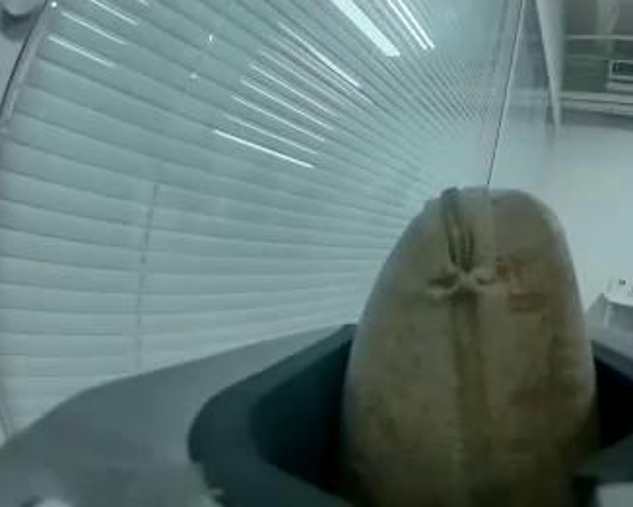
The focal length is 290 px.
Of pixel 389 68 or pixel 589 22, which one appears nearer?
pixel 389 68

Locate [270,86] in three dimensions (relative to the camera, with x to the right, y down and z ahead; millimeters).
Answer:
(-68, -196, 340)

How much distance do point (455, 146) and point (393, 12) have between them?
41.2 cm

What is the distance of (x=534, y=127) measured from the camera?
135.0 centimetres

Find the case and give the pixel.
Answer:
(468, 333)

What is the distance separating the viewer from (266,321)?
455 mm

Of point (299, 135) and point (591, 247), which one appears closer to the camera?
point (299, 135)

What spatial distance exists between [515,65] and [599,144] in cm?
243.9

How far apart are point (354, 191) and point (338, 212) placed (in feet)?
0.151

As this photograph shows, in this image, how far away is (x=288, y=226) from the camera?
0.431 m

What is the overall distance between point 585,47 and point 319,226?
345.7cm

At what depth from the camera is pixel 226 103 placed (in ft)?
1.044

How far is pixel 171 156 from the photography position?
1.004 feet

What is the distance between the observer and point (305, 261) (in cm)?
47.3

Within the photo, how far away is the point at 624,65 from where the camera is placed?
124.5 cm

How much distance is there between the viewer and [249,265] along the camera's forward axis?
0.410 metres

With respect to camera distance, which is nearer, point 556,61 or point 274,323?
point 274,323

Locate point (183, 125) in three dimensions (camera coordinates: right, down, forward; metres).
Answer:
(-0.145, -0.121, 0.300)
